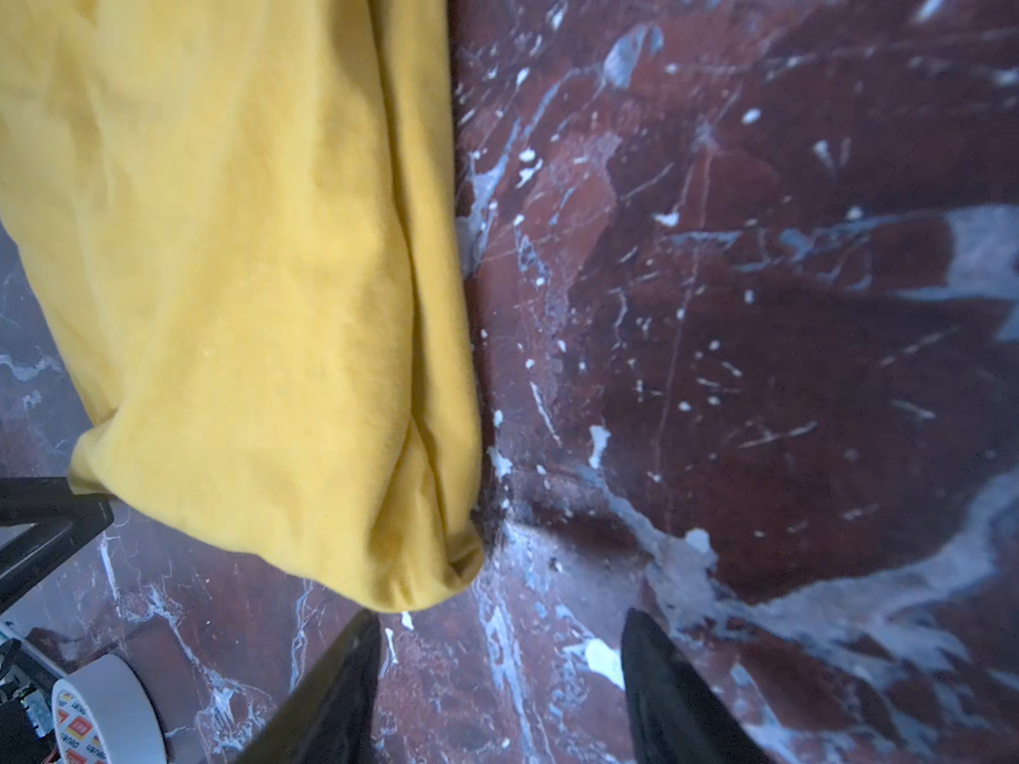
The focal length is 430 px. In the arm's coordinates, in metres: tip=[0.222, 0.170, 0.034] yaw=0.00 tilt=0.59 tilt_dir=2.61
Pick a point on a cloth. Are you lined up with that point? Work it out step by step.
Cloth: pixel (211, 149)
Where the gripper would land: (539, 567)
Error right in the picture ≈ -0.103 m
Error up in the picture ≈ 0.109 m
Picture right, in the arm's axes = (cos(yaw), sin(yaw)) = (cos(0.00), sin(0.00)) = (1.000, 0.000)
Picture up, in the arm's axes = (-sin(yaw), cos(yaw)) = (0.000, 1.000)
Move = error right × picture right + error up × picture up = -0.103 × (1.000, 0.000) + 0.109 × (0.000, 1.000) = (-0.103, 0.109) m
Goal = tip + move = (0.222, 0.170) + (-0.103, 0.109) = (0.119, 0.279) m
Length of the move = √((-0.103)² + 0.109²) = 0.150 m
Lined up (within 0.02 m)? 0.150 ≥ 0.02, so no
